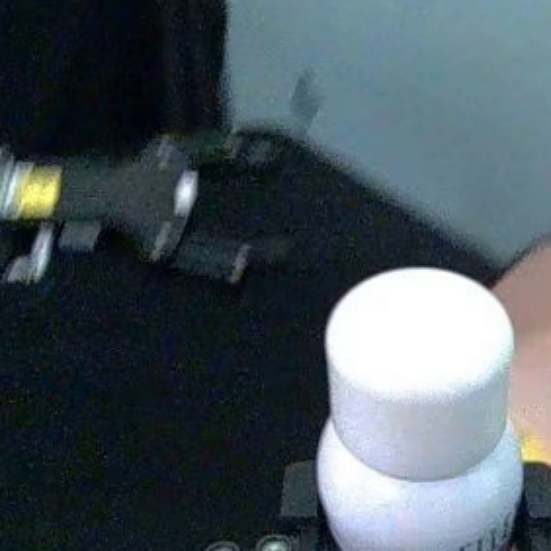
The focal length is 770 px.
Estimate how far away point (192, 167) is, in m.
0.448
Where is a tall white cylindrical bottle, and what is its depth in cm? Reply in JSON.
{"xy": [417, 467], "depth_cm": 12.9}
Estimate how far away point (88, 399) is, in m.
0.475
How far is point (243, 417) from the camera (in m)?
0.466
